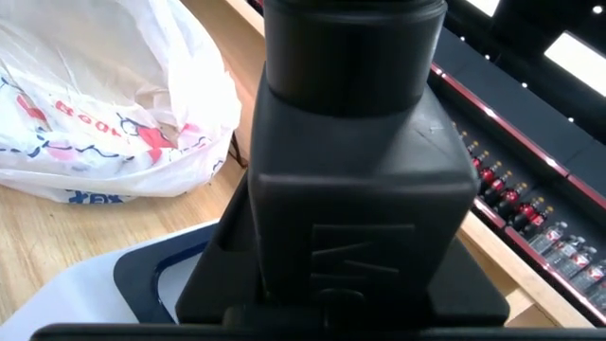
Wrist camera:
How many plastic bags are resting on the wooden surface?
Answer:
One bag
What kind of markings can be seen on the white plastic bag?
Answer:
The bag bears printed red and blue lettering along with red, pink and blue decorative designs.
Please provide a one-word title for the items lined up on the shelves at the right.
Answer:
Bottles
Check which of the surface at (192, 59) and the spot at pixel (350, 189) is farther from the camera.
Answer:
surface at (192, 59)
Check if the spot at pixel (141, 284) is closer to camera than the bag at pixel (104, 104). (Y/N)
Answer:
Y.
